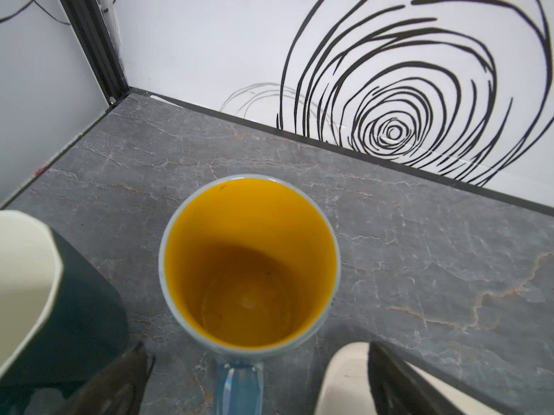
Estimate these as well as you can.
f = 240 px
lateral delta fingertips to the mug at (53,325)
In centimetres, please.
8.3 cm left

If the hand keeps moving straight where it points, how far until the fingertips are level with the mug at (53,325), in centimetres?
0.8 cm

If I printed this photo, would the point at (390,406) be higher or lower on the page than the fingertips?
lower

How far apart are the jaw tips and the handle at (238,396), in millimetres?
16 mm

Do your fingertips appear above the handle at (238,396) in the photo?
yes

